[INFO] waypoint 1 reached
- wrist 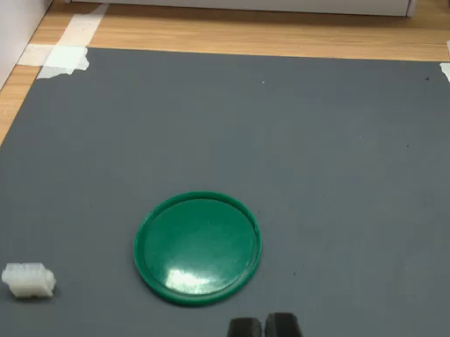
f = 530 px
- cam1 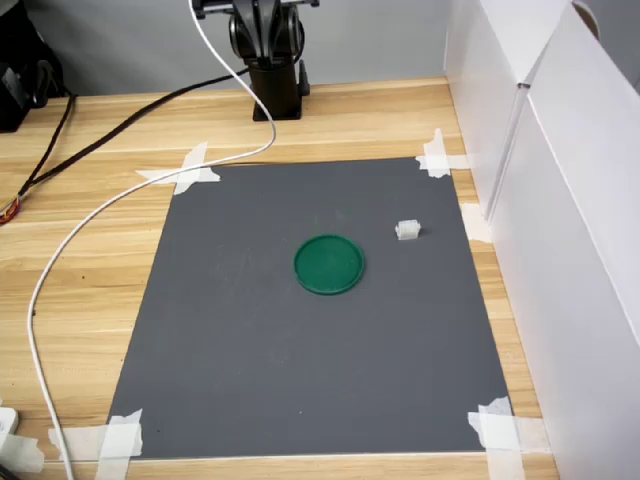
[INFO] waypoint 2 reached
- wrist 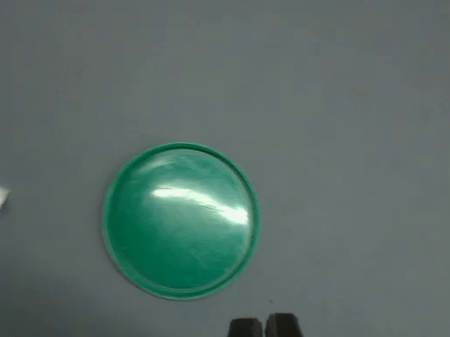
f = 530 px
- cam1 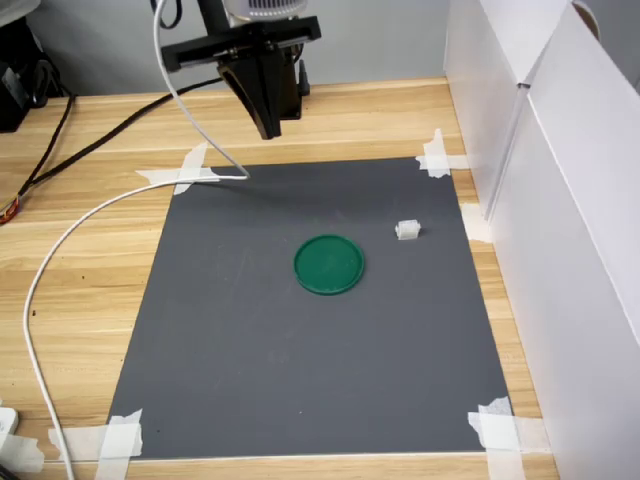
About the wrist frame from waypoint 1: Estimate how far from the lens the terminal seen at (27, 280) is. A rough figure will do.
0.33 m
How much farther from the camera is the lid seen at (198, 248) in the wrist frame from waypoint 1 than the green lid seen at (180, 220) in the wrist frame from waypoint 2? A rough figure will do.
0.06 m
